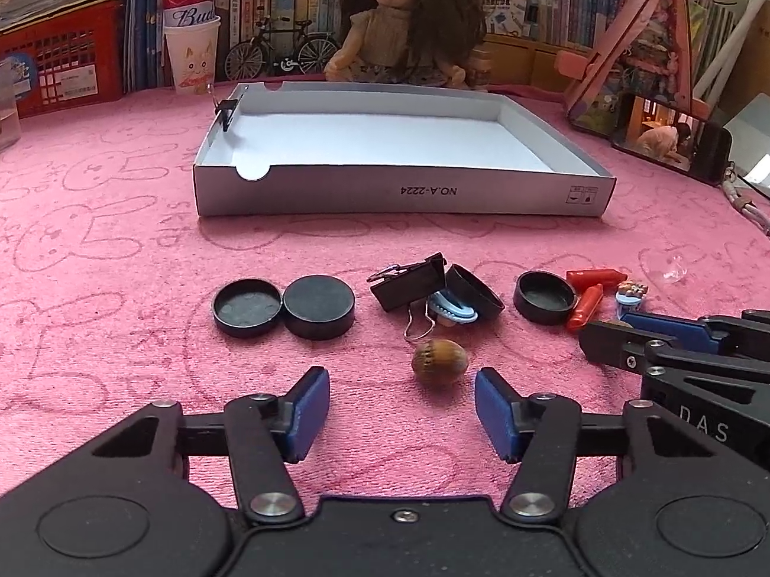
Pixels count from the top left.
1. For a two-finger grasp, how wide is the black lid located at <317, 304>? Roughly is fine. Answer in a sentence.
The width of the black lid located at <317, 304> is 3 centimeters.
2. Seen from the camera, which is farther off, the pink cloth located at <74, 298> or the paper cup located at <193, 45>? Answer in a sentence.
Checking the pink cloth located at <74, 298> against the paper cup located at <193, 45>, the farther from the camera turns out to be the paper cup.
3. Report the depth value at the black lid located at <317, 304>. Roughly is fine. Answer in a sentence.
Looking through the camera, the black lid located at <317, 304> is about 20 centimeters away.
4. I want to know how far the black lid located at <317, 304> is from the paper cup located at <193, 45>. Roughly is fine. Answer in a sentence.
The distance of the black lid located at <317, 304> from the paper cup located at <193, 45> is about 45 centimeters.
